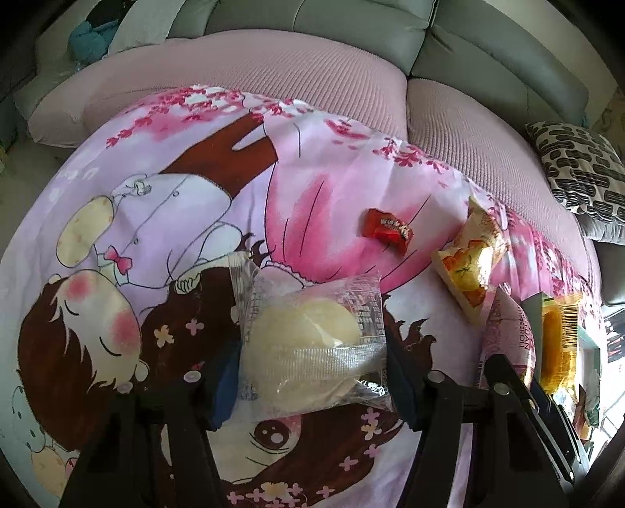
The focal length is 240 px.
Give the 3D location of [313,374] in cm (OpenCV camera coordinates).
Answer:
(0.1, 4.2, 8.9)

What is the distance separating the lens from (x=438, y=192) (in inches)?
8.17

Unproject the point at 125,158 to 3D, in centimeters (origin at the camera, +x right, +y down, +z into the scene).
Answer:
(-17.4, -10.3, 15.6)

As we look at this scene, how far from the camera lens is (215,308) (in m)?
0.130

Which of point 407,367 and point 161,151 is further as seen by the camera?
point 161,151

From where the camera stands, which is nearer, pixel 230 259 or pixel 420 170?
pixel 230 259

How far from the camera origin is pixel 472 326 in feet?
0.513

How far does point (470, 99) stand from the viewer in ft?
1.524

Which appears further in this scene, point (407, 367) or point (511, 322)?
point (511, 322)

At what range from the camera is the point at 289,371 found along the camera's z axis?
0.293 ft

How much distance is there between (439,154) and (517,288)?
22.4 cm

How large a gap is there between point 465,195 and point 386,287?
16.6 cm

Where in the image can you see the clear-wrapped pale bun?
[307,344]

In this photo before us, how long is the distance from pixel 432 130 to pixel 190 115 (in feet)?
1.189

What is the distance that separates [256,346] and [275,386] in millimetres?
19

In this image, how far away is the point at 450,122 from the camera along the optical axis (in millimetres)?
330

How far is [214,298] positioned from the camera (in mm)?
132

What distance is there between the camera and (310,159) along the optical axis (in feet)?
0.614
